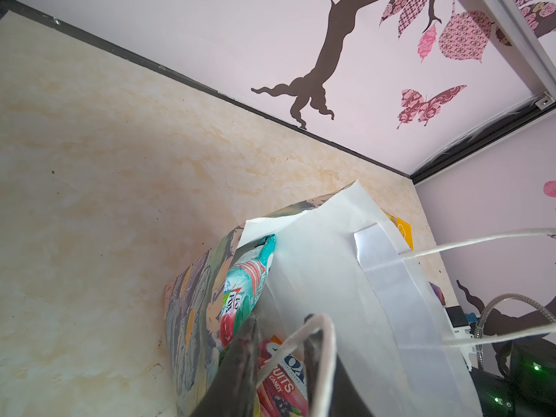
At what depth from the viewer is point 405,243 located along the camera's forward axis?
0.193m

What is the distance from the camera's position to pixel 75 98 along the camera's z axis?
0.359 m

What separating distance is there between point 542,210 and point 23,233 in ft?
3.581

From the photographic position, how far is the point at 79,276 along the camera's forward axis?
0.286 meters

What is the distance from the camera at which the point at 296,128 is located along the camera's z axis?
0.668m

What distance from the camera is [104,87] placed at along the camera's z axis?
390mm

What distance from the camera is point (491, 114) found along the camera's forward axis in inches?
28.20

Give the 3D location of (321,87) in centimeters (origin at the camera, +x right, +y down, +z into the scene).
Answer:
(11.2, -28.9, 58.3)

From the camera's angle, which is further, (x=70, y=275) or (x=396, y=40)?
(x=396, y=40)

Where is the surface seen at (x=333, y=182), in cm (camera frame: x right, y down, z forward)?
(14.9, -6.6, 62.3)

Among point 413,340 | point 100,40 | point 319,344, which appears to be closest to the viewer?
point 319,344

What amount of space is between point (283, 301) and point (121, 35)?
1.771ft

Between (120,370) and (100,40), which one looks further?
(100,40)

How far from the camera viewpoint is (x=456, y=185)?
815 mm

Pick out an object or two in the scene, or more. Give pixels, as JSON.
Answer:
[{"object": "white cord handle", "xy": [325, 325]}]

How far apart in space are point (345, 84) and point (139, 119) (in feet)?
1.567

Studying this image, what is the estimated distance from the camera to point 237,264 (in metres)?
0.250

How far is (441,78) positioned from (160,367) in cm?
81.9
